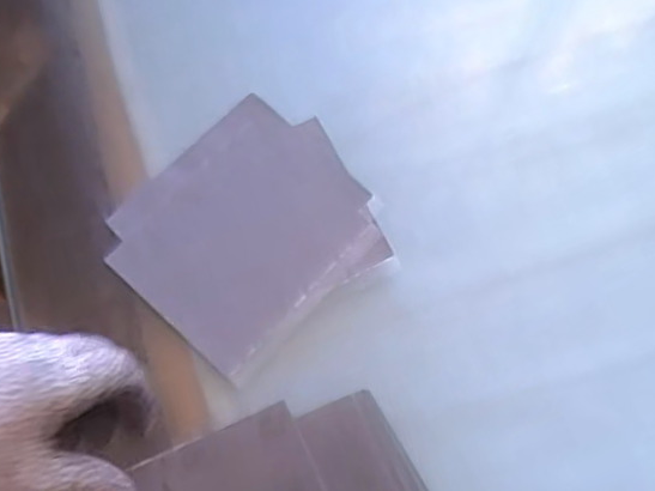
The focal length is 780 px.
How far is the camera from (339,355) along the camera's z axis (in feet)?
1.43

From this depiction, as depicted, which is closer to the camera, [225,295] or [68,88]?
[225,295]

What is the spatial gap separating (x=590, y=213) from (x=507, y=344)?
0.10 metres

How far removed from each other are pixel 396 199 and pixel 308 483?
0.17 m

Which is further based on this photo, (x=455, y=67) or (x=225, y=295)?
(x=455, y=67)

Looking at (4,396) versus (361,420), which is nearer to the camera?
(4,396)

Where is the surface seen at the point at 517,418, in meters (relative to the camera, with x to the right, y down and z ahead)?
(0.106, 0.096, 0.433)

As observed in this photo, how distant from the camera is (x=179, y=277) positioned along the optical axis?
0.45 meters

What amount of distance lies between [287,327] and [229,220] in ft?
0.25

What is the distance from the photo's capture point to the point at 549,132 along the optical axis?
0.49 m

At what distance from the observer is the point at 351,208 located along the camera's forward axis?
1.509ft

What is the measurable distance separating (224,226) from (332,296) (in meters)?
0.08

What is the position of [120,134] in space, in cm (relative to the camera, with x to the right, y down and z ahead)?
(-13.0, -6.9, 48.7)

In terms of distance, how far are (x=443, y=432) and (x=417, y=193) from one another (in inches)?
5.59

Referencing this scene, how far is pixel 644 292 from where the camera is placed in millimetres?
453

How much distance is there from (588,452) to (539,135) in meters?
0.19

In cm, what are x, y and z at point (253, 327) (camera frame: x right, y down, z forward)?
(-4.1, 4.6, 43.4)

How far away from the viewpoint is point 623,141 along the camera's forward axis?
48.8 centimetres

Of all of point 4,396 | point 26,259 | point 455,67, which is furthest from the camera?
point 455,67

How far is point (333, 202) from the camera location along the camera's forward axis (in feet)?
1.51

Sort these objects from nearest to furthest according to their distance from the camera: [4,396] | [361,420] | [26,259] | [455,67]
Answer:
[4,396] → [361,420] → [26,259] → [455,67]

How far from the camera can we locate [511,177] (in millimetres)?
482

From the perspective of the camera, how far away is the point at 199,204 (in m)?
0.47
